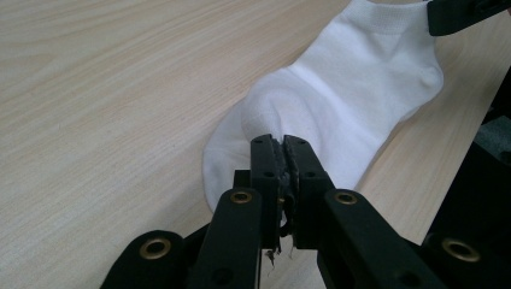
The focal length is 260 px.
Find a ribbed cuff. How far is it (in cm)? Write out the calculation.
Location: (383, 18)
Edges: (340, 16), (427, 17)
Size in the image = sqrt((427 - 340)**2 + (17 - 16)**2) = 87 px
True size ~ 5.2 cm
Depth = focal length * true size / size in the image = 260 * 5.2 / 87 = 15.5 cm
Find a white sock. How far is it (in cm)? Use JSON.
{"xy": [334, 100], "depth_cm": 18.0}
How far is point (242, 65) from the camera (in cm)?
19.3
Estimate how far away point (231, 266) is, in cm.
4.9
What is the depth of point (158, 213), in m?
0.131
